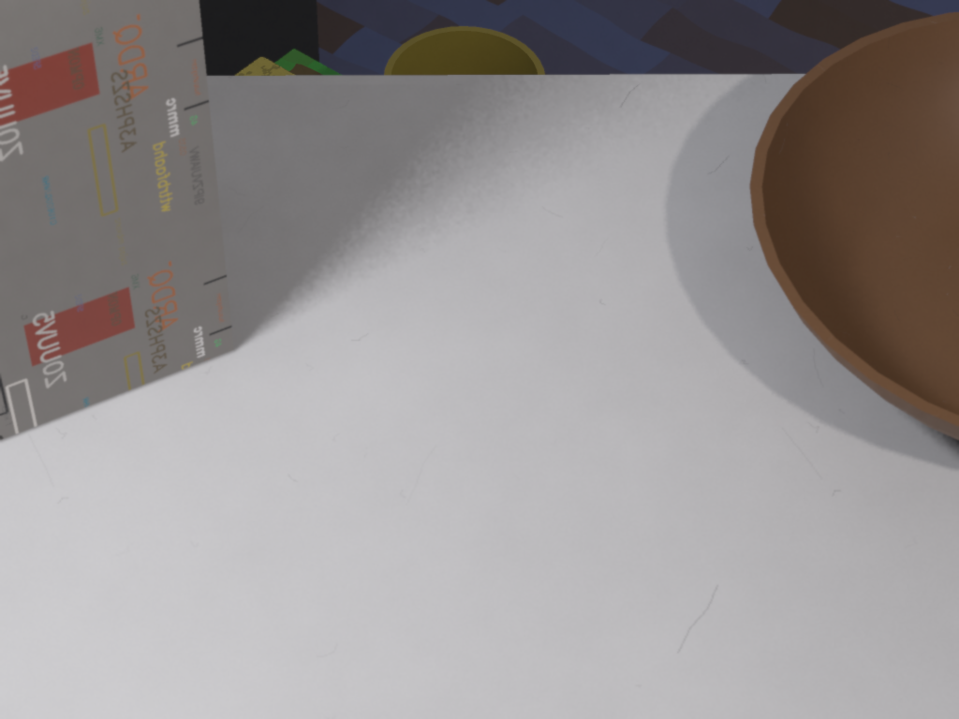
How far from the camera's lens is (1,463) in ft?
1.629

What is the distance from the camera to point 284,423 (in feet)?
1.662

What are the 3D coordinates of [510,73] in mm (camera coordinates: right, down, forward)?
(13, -122, 903)

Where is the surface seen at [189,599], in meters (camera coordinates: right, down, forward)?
(-0.065, 0.054, 0.472)

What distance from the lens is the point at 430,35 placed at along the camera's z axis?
2.936 feet

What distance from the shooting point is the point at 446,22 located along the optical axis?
2294 mm

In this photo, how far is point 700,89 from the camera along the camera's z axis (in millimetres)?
591

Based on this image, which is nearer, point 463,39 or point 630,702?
point 630,702

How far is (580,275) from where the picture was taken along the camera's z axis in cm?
54.1

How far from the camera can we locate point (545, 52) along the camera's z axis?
226.3 cm

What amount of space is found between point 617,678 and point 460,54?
490mm

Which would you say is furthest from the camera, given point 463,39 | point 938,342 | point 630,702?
point 463,39

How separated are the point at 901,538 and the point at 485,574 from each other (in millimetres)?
97

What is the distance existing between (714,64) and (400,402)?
1795mm

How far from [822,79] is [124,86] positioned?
0.189 meters

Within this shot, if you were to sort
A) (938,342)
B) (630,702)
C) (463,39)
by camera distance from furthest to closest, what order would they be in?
(463,39)
(938,342)
(630,702)

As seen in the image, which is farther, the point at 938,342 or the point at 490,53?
the point at 490,53

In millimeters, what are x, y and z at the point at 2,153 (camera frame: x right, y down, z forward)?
(-100, -43, 441)

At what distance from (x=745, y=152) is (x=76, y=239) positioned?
19.5cm

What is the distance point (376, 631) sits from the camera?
0.467 m

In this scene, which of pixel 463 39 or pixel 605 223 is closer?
pixel 605 223

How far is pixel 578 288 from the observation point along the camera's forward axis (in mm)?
538

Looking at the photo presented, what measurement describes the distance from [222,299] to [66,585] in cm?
7.9
